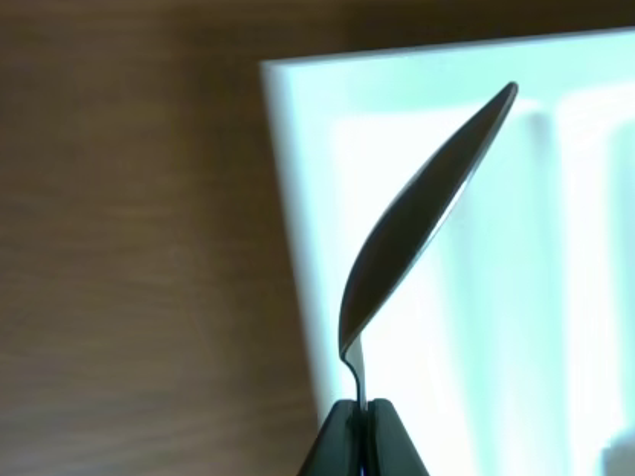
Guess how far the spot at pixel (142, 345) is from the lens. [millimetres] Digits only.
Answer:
210
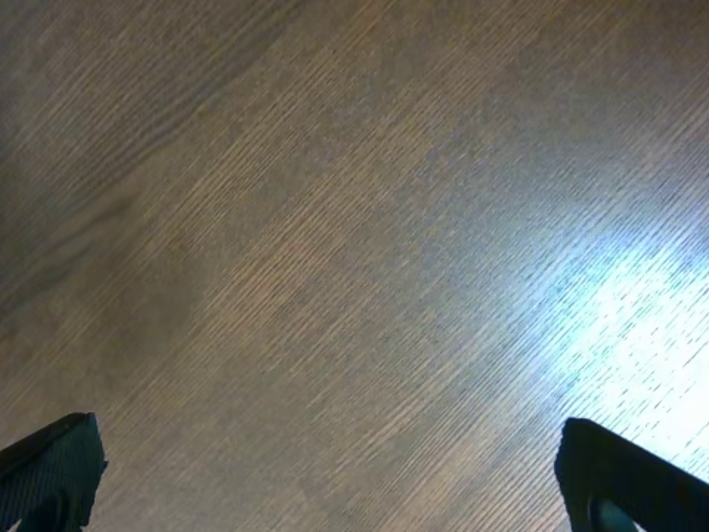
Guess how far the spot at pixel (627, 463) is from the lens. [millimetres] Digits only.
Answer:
77
